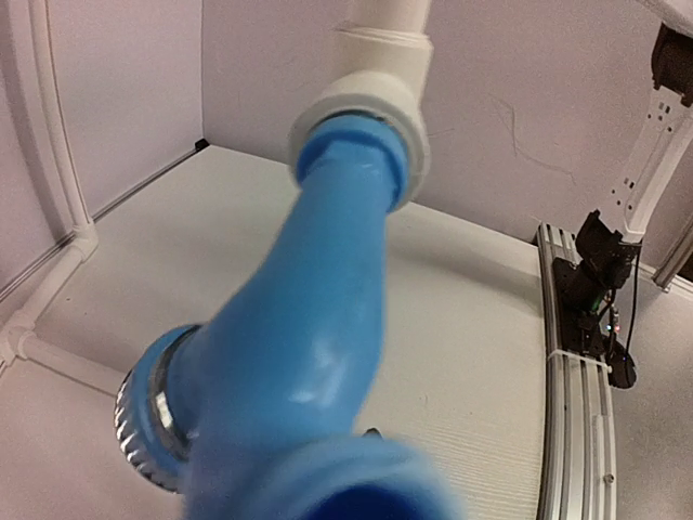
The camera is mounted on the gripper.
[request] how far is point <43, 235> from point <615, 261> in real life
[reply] ~831 mm
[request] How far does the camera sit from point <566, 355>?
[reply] ~408 mm
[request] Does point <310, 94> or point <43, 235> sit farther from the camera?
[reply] point <310, 94>
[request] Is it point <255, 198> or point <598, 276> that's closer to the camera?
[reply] point <598, 276>
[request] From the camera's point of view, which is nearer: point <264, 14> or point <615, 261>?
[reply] point <615, 261>
